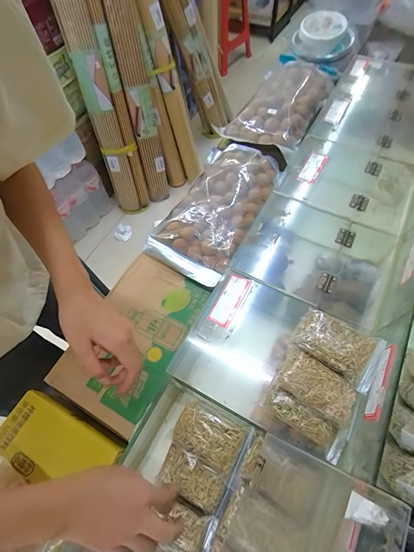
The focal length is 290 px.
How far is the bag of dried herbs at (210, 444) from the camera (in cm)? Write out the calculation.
Endpoints: (177, 419), (238, 454)
Physical span ≈ 9.9 cm
Apparent span = √((238 - 177)² + (454 - 419)²) = 70 px
Distance = focal length × physical span / apparent span = 290 × 9.9 / 70 = 41.0 cm
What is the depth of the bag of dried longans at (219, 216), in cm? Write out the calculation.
Endpoints: (249, 147), (176, 270)
Physical span ≈ 30.7 cm
Apparent span = √((249 - 176)² + (270 - 147)²) = 143 px
Distance = focal length × physical span / apparent span = 290 × 30.7 / 143 = 62.3 cm
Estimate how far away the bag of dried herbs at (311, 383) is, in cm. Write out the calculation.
Endpoints: (282, 364), (352, 410)
Physical span ≈ 10.6 cm
Apparent span = √((352 - 282)² + (410 - 364)²) = 84 px
Distance = focal length × physical span / apparent span = 290 × 10.6 / 84 = 36.6 cm
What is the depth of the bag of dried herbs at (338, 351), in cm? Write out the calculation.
Endpoints: (292, 333), (374, 373)
Physical span ≈ 12.1 cm
Apparent span = √((374 - 292)² + (373 - 333)²) = 91 px
Distance = focal length × physical span / apparent span = 290 × 12.1 / 91 = 38.6 cm
